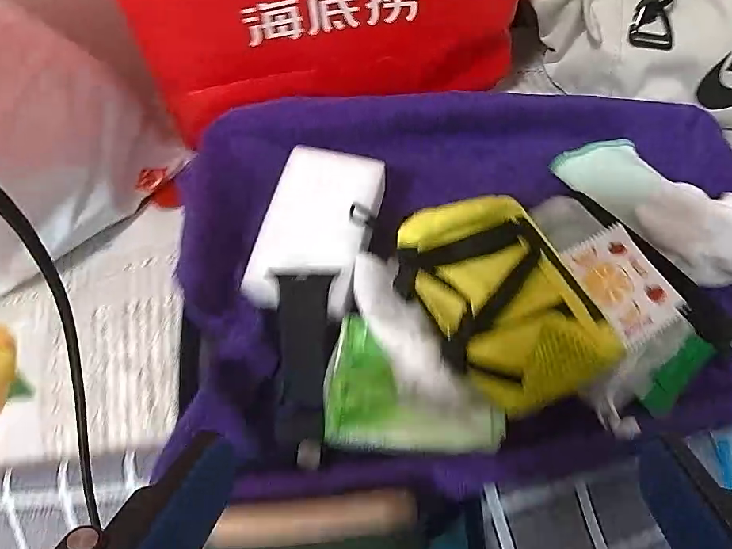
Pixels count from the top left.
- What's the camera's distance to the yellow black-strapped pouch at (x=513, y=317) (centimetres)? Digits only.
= 19.9
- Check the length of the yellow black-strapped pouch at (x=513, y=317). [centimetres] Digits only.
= 10.3
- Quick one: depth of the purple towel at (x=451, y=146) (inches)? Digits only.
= 11.5
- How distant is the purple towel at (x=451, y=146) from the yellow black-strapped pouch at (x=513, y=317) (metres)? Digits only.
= 0.140
